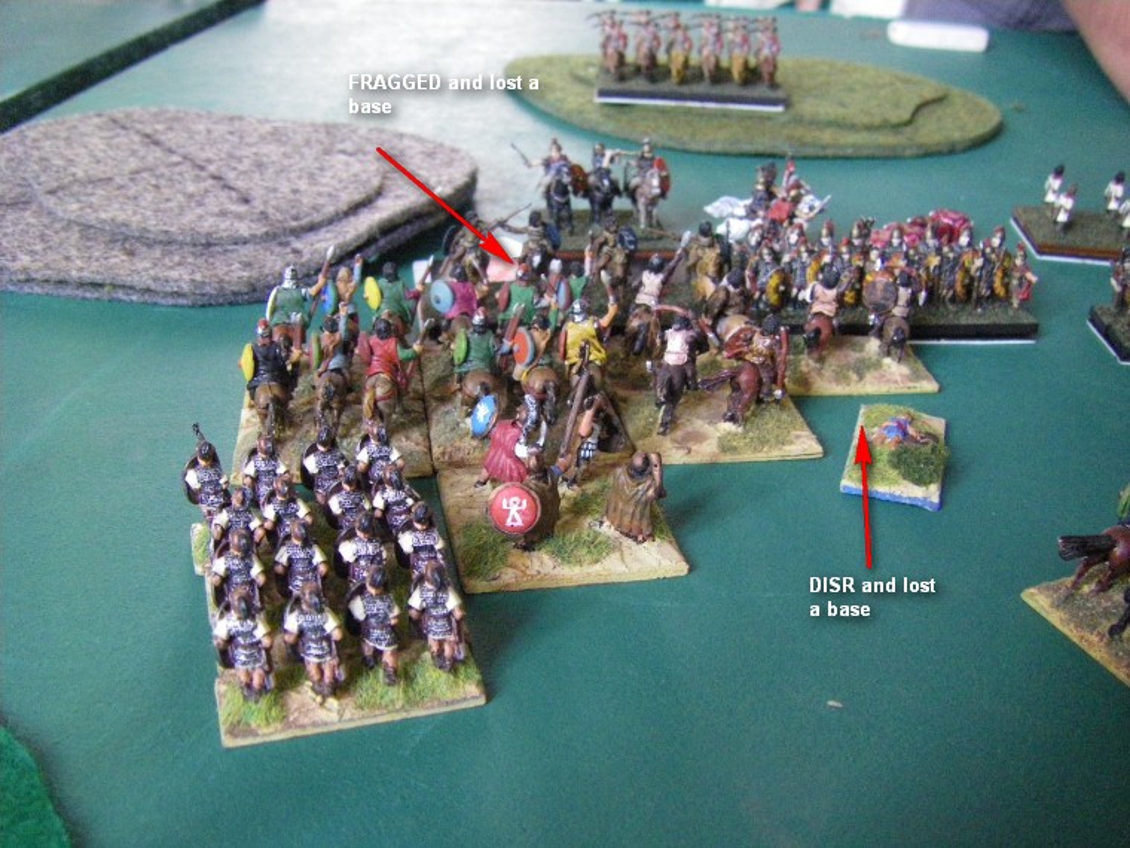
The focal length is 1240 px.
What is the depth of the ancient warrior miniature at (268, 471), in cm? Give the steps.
Endpoints: (264, 434), (257, 508)
Physical size ≈ 1.4 cm
Apparent size = √((264 - 257)² + (508 - 434)²) = 74 px
Distance from the camera = focal length × physical size / apparent size = 1240 × 1.4 / 74 = 23.5 cm
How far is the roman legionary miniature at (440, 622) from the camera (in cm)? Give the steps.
Endpoints: (420, 573), (463, 660)
Physical size ≈ 1.5 cm
Apparent size = √((463 - 420)² + (660 - 573)²) = 97 px
Distance from the camera = focal length × physical size / apparent size = 1240 × 1.5 / 97 = 19.2 cm
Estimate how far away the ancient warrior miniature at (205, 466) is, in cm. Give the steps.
Endpoints: (192, 425), (222, 508)
Physical size ≈ 1.6 cm
Apparent size = √((222 - 192)² + (508 - 425)²) = 88 px
Distance from the camera = focal length × physical size / apparent size = 1240 × 1.6 / 88 = 22.5 cm
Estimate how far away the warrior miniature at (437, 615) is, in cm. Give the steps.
Endpoints: (419, 575), (462, 661)
Physical size ≈ 1.5 cm
Apparent size = √((462 - 419)² + (661 - 575)²) = 96 px
Distance from the camera = focal length × physical size / apparent size = 1240 × 1.5 / 96 = 19.4 cm
